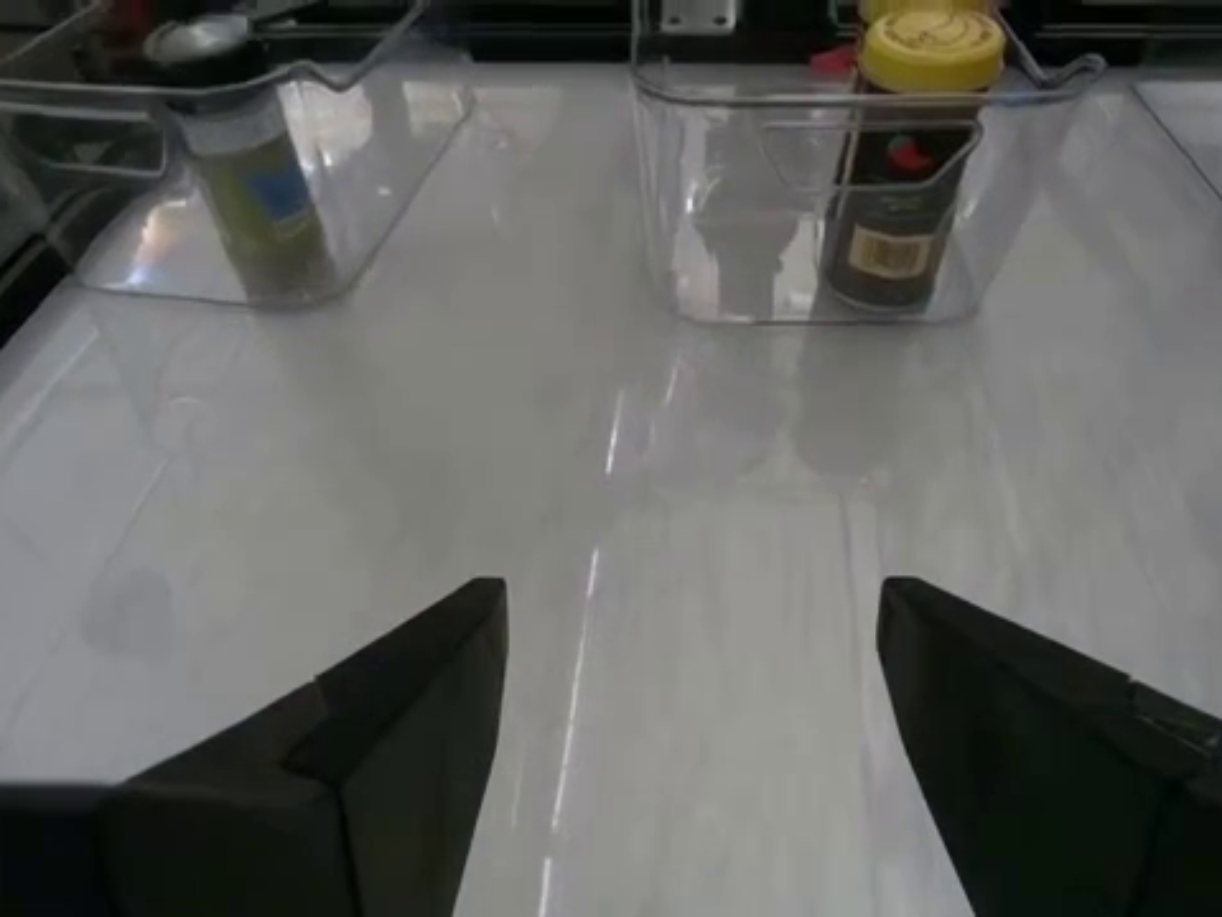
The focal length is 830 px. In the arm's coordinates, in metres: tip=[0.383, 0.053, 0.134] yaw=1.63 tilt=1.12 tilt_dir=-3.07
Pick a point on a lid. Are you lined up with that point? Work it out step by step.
Lid: pixel (933, 49)
Where the gripper would land if it went straight down: below the image
Gap right in the image ≈ 0.100 m
Gap up in the image ≈ 0.248 m
Image right, in the arm's axes = (cos(yaw), sin(yaw)) = (cos(1.63), sin(1.63)) = (-0.059, 0.998)
Image up, in the arm's axes = (-sin(yaw), cos(yaw)) = (-0.998, -0.059)
Move = gap right × image right + gap up × image up = 0.100 × (-0.059, 0.998) + 0.248 × (-0.998, -0.059) = (-0.253, 0.085) m
Target = tip + move = (0.383, 0.053) + (-0.253, 0.085) = (0.130, 0.138) m
Length of the move = √((-0.253)² + 0.085²) = 0.267 m
Lined up (within 0.02 m)? 0.267 ≥ 0.02, so no
